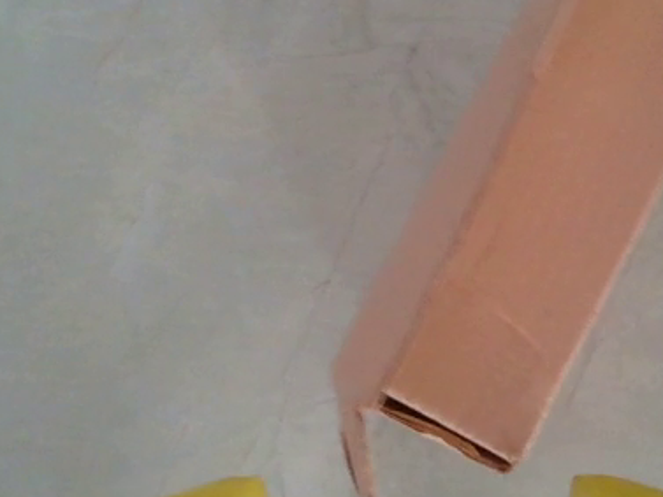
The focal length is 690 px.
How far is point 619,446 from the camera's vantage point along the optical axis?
23.5 cm

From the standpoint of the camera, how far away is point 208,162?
0.277 meters

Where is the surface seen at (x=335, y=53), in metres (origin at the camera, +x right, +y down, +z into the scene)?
(0.002, -0.076, 0.272)

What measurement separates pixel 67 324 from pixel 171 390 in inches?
1.96

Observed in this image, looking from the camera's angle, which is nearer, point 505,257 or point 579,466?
point 505,257

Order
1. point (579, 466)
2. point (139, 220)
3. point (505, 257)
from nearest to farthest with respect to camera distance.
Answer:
point (505, 257)
point (579, 466)
point (139, 220)

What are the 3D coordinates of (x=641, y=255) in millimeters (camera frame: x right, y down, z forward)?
(113, 3, 241)

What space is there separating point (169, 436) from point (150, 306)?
5.0 cm

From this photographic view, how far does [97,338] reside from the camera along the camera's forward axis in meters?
0.278

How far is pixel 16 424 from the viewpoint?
0.281 meters

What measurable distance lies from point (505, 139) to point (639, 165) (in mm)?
31

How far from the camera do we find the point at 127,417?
272 millimetres

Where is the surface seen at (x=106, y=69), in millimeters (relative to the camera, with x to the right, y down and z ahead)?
(-90, -72, 290)

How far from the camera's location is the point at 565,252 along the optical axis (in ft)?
0.478

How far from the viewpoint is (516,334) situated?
0.147m

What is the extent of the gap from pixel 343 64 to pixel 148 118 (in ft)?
0.265

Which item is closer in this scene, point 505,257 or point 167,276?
point 505,257

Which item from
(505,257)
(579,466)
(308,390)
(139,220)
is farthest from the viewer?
(139,220)

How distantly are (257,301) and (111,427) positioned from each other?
74 mm

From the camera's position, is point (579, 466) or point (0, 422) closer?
point (579, 466)

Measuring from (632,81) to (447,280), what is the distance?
0.195ft

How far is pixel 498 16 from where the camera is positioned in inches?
10.28

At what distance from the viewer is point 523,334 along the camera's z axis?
146mm
